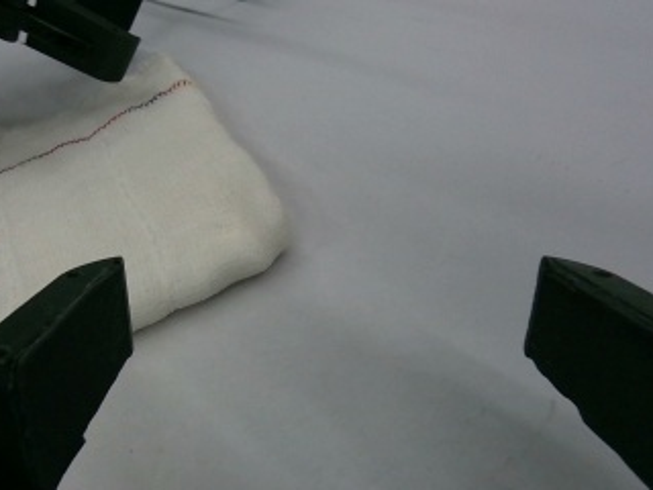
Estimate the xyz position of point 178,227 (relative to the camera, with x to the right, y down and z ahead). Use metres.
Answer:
(-0.058, -0.007, 0.170)

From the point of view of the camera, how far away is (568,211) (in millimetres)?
154

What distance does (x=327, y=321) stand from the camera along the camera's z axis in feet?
0.462

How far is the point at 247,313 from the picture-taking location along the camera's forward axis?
0.146 metres

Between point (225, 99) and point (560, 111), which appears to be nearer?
point (560, 111)

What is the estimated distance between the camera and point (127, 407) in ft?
0.430

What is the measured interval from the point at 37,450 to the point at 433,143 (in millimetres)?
163

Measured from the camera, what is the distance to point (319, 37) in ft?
0.773

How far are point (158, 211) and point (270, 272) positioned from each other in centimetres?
5.9

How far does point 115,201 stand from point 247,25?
0.450ft

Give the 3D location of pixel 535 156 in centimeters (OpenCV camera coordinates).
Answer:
(7.7, -3.3, 17.0)

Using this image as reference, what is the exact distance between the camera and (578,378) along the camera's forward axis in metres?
0.083

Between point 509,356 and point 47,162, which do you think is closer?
point 509,356

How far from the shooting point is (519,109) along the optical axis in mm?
185

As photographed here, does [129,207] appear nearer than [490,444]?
No

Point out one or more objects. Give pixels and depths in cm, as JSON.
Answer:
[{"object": "cloth", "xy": [111, 223], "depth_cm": 17.6}]

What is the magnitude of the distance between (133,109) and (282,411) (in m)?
0.174

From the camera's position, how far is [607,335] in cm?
7.6
